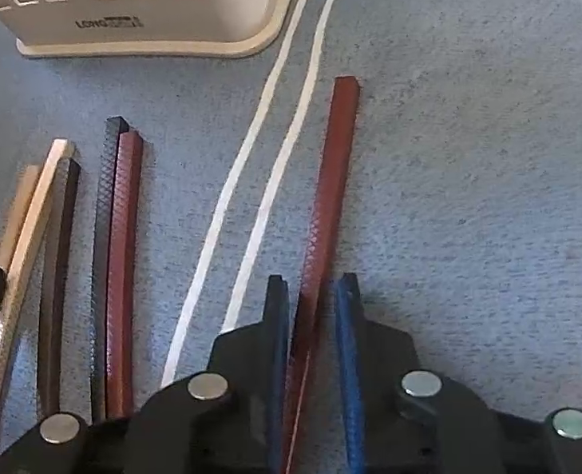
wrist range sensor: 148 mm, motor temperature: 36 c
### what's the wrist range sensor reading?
148 mm

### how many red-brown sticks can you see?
two of them

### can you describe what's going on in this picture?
a dark gripper is reaching in over a blue-grey surface with thin stick-like things on it that look like chopsticks. some are grouped on the left in tan, black and red-brown, and another lies by itself near the middle. there's part of a pale, rounded-corner object at the top left and some long white stripes running down the surface.

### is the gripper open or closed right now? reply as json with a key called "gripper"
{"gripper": "open"}

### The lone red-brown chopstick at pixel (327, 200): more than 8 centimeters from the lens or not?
Yes

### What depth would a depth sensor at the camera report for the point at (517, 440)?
Close to 7.2 centimeters.

